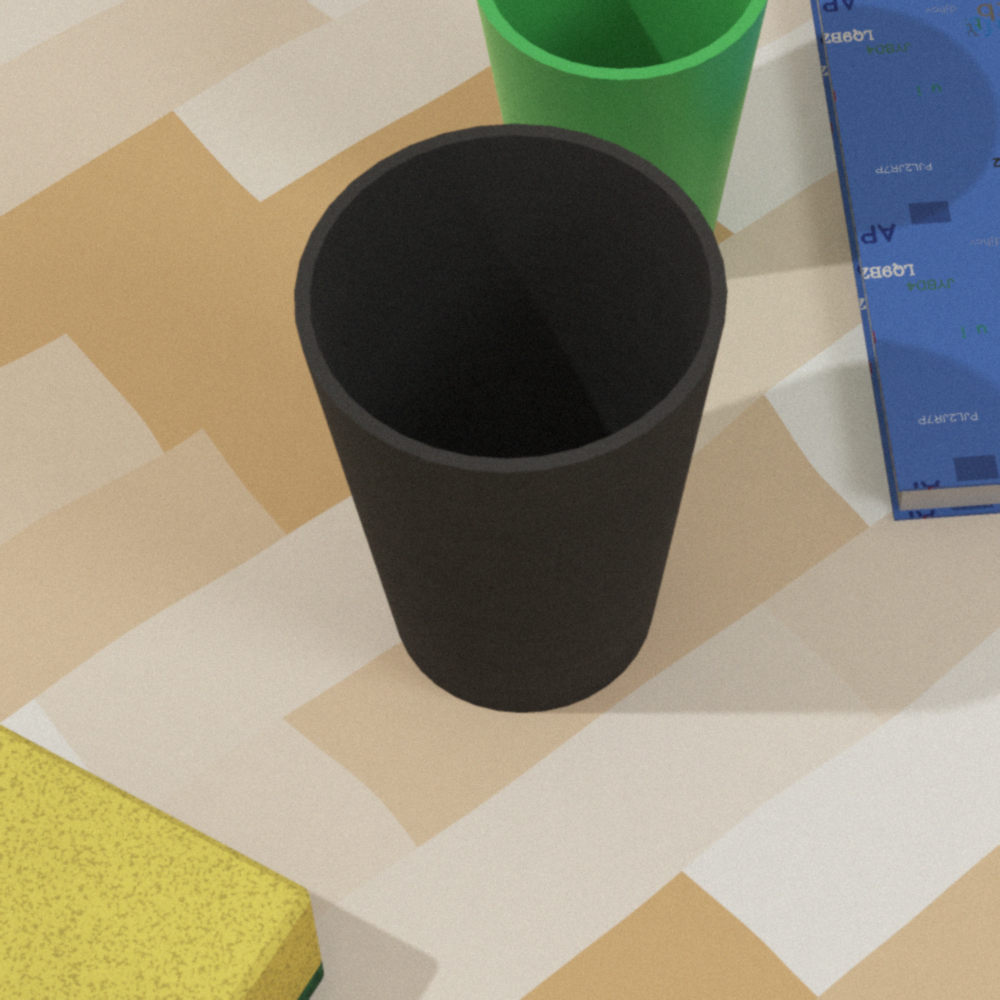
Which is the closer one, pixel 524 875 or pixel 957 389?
pixel 524 875

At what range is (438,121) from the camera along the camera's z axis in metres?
0.75

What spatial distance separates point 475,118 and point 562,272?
0.13 m

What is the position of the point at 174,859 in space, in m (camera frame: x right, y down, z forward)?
(-0.064, 0.070, 0.599)

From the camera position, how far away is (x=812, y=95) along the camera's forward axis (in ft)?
2.46

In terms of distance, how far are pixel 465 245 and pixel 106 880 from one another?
0.15 metres

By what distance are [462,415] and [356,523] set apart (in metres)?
0.04

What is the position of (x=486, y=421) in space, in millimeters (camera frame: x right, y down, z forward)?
(-3, -17, 665)

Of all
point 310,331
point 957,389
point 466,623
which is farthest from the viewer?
point 957,389

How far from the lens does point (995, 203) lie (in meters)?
0.71

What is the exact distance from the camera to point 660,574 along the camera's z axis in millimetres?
641

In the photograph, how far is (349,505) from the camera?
68.9 centimetres

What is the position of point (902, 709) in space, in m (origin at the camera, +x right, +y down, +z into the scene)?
(0.086, 0.045, 0.656)

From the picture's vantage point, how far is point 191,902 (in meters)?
0.59

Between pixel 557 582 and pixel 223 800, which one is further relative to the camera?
pixel 223 800

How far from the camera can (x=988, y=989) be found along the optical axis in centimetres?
62.0

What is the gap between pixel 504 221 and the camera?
2.028ft

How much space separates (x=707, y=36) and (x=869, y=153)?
52 mm

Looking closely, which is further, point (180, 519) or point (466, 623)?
point (180, 519)

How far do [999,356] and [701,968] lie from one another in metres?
0.16

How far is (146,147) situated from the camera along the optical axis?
74.7 cm

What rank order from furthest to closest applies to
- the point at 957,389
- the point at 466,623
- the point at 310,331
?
1. the point at 957,389
2. the point at 466,623
3. the point at 310,331

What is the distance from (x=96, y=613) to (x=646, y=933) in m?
0.14
